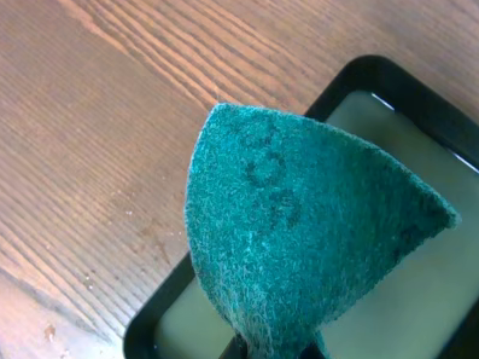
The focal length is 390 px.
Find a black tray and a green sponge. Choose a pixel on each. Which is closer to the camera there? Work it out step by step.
Black tray: pixel (372, 75), depth ≈ 30.3 cm
Green sponge: pixel (310, 212), depth ≈ 8.4 cm
Depths: 8.4 < 30.3
Closer to the camera: green sponge
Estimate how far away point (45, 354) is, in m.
0.279
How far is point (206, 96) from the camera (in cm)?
31.0
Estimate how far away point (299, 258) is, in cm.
8.1
